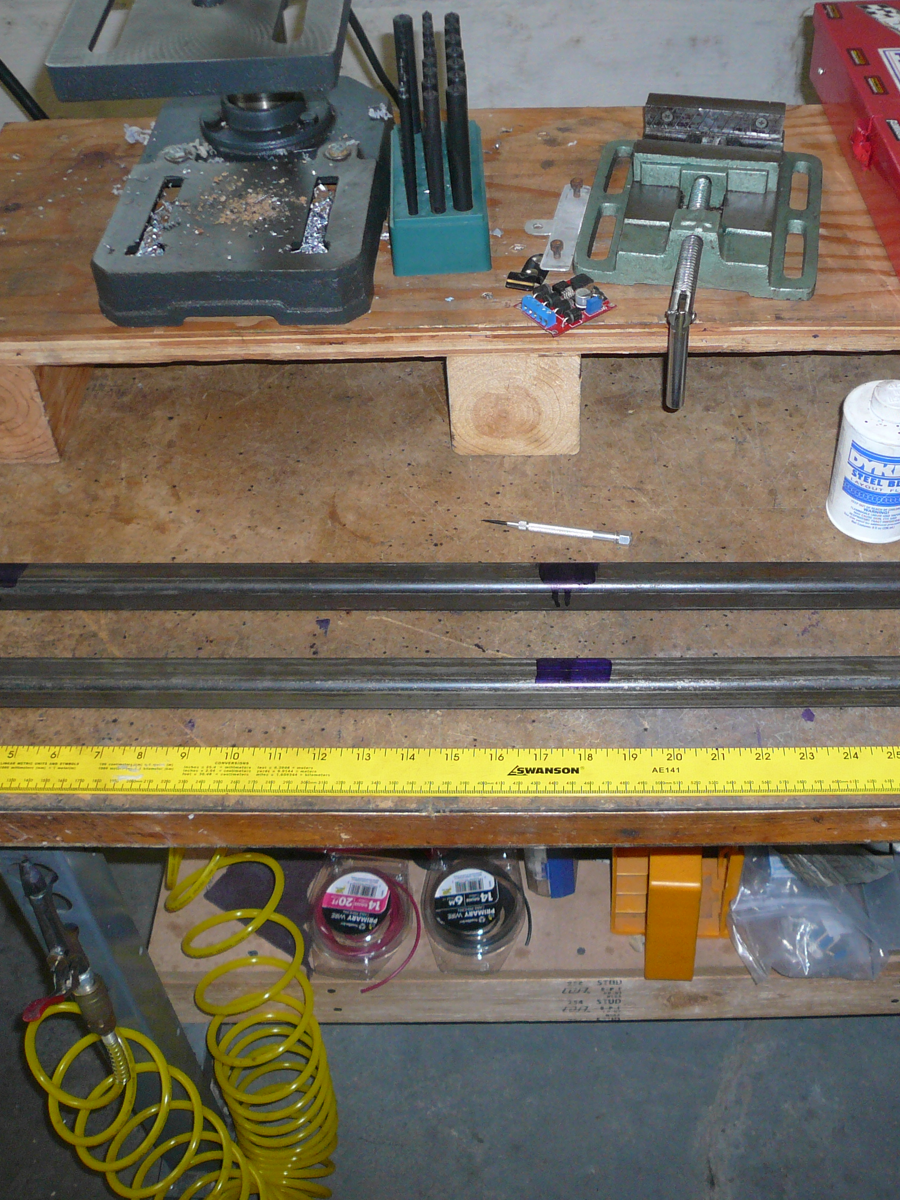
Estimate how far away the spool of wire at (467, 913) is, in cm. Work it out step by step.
Edges: (475, 853), (475, 973)
Actual size ≈ 11.0 cm
Apparent size = 973 - 853 = 120 px
Focal length ≈ 1320 px
Distance = focal length * actual size / apparent size = 1320 * 11.0 / 120 = 121.0 cm
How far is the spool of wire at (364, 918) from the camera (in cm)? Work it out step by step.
Edges: (364, 857), (364, 980)
Actual size ≈ 11.2 cm
Apparent size = 980 - 857 = 123 px
Distance = focal length * actual size / apparent size = 1320 * 11.2 / 123 = 120.2 cm
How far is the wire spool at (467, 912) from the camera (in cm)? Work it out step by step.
Edges: (473, 853), (473, 972)
Actual size ≈ 10.9 cm
Apparent size = 972 - 853 = 119 px
Distance = focal length * actual size / apparent size = 1320 * 10.9 / 119 = 120.9 cm
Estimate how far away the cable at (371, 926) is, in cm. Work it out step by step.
Edges: (368, 857), (368, 981)
Actual size ≈ 11.3 cm
Apparent size = 981 - 857 = 124 px
Distance = focal length * actual size / apparent size = 1320 * 11.3 / 124 = 120.3 cm
